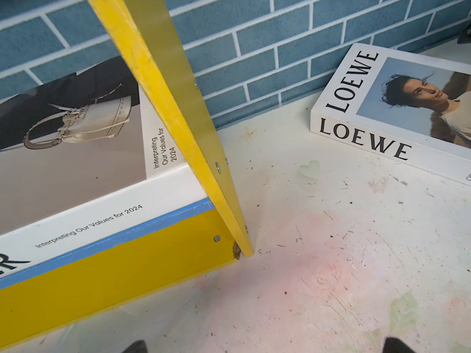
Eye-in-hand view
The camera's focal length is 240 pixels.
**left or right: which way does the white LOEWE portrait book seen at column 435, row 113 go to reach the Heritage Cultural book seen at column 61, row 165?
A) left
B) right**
A) left

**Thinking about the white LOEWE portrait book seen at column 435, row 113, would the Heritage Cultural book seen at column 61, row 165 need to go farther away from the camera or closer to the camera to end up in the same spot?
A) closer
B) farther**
B) farther

